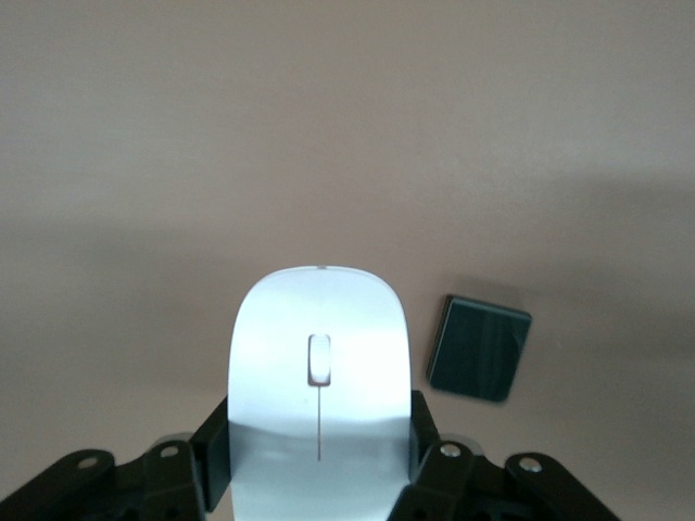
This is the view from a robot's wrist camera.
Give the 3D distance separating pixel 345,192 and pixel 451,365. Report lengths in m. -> It's about 0.171 meters.
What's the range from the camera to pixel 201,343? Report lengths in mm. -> Maybe 362 millimeters.
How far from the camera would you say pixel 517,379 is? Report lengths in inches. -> Its depth is about 14.5 inches.
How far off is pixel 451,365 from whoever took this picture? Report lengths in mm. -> Somewhere near 359 millimeters.
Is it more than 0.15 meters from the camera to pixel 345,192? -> yep
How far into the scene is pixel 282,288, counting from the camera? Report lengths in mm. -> It's roughly 132 millimeters from the lens.
